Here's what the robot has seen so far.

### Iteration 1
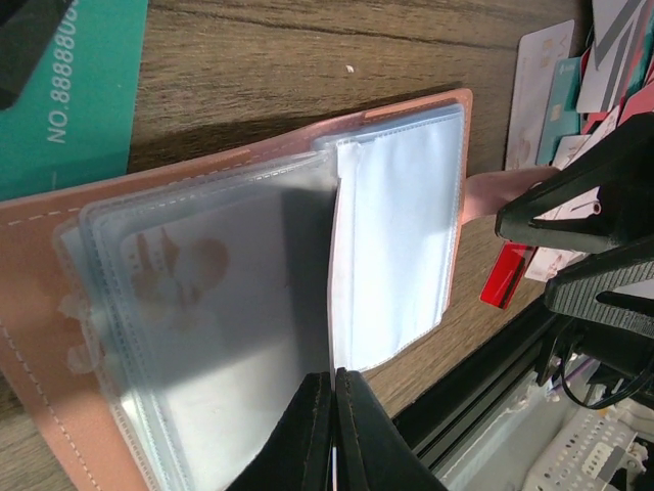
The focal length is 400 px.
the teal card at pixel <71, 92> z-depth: 7.0 centimetres
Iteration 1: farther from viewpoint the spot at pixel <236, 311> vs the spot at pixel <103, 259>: the spot at pixel <236, 311>

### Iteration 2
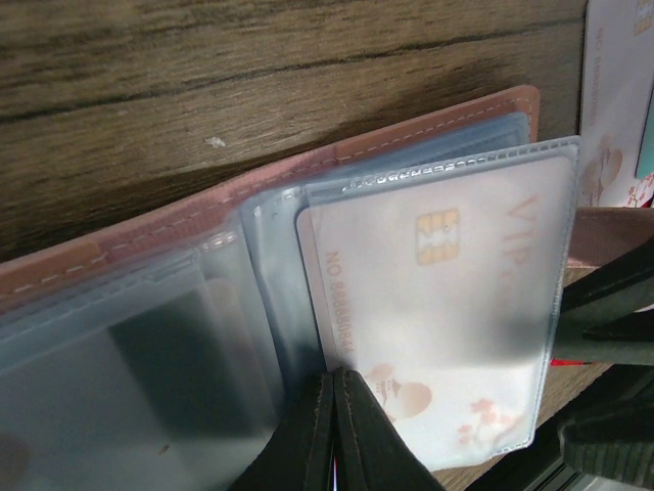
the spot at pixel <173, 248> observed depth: 6.0 centimetres
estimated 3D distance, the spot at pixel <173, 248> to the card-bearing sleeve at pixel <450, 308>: 6.1 centimetres

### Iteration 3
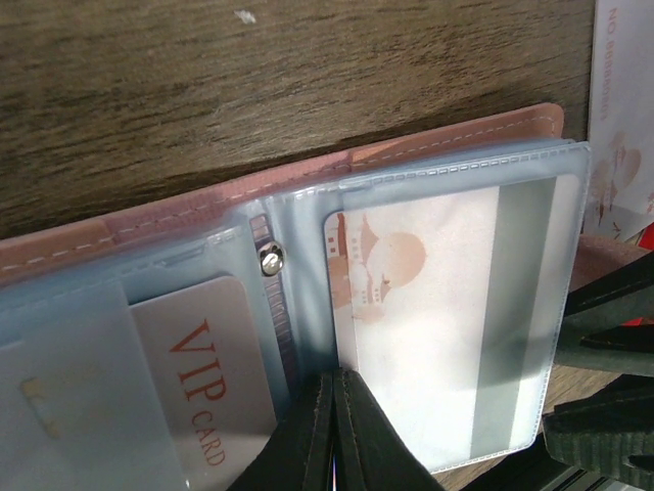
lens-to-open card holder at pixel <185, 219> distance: 6.4 centimetres
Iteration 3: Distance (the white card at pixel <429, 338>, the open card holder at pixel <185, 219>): 6.0 centimetres
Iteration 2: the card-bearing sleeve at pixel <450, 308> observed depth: 9.2 centimetres
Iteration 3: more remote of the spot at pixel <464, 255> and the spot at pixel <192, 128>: the spot at pixel <464, 255>
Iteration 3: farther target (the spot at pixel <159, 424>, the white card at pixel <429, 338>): the white card at pixel <429, 338>
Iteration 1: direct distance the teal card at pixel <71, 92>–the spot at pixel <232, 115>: 3.3 centimetres
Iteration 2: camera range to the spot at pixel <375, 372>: 9.5 centimetres
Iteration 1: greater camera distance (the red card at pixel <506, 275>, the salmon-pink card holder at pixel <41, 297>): the red card
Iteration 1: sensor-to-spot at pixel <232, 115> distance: 9.3 centimetres
